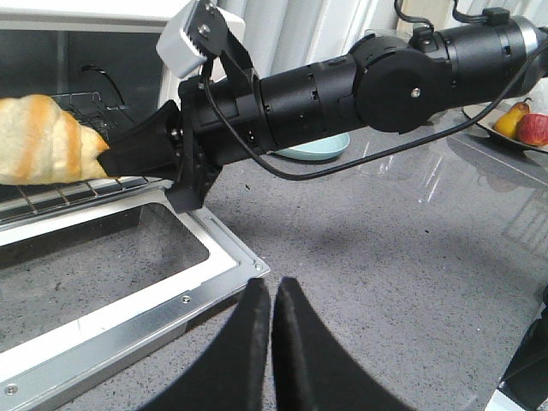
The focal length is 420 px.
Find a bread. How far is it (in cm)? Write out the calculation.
Position in the image: (46, 149)
Opposite edges: (54, 101), (54, 182)
Size in pixels = 182 - 101 = 81 px
Real size ≈ 6.5 cm
Depth = focal length × real size / size in pixels = 420 × 6.5 / 81 = 33.7 cm
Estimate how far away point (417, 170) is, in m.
0.71
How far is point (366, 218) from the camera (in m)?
0.55
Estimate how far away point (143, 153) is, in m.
0.33
